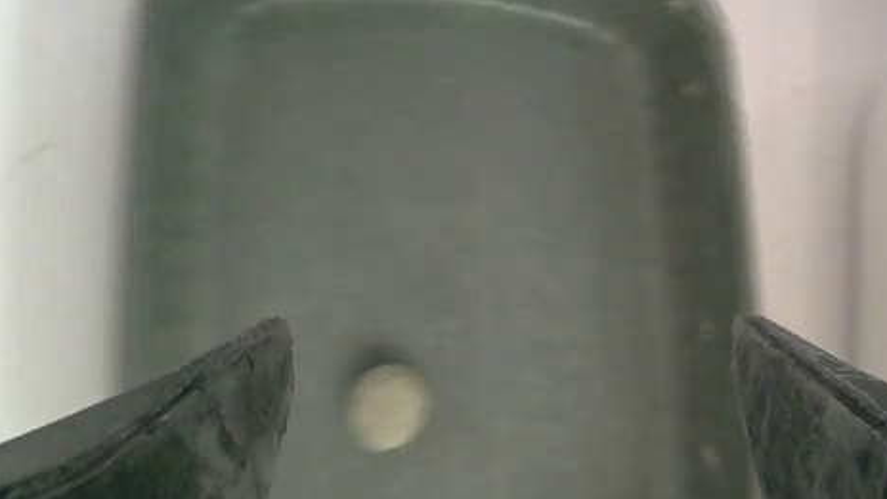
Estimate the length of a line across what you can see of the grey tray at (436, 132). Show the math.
Physical span ≈ 25.0 cm
Edges: (129, 295), (746, 295)
Span in the image = 746 - 129 = 617 px
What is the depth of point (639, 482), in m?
0.367
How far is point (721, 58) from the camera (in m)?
0.344
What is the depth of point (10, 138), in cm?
31.2
